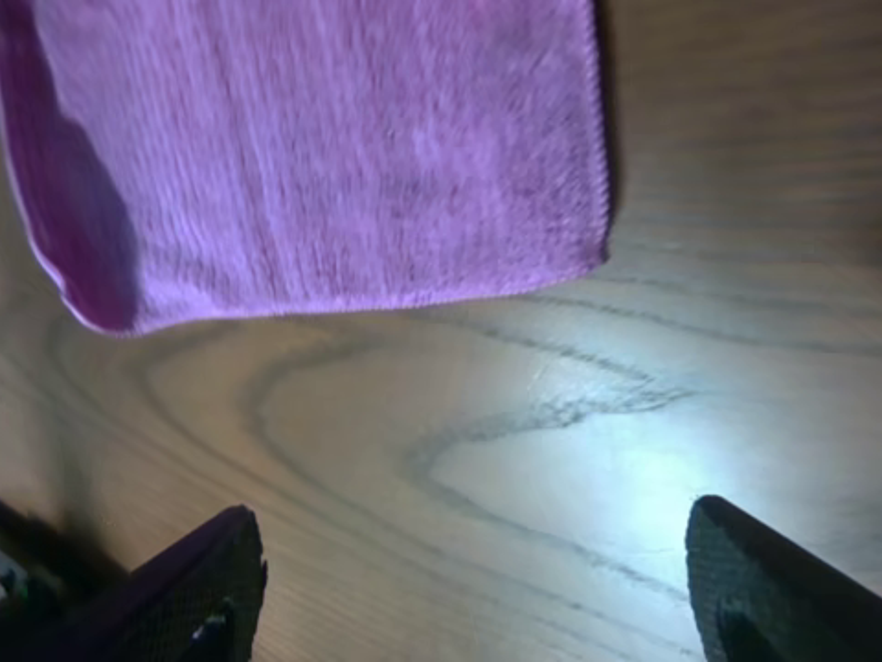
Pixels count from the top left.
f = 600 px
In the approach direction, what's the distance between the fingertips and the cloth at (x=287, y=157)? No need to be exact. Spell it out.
fifteen centimetres
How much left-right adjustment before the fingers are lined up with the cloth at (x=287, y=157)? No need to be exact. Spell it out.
six centimetres to the left
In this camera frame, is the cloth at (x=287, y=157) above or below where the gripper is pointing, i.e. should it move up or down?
up
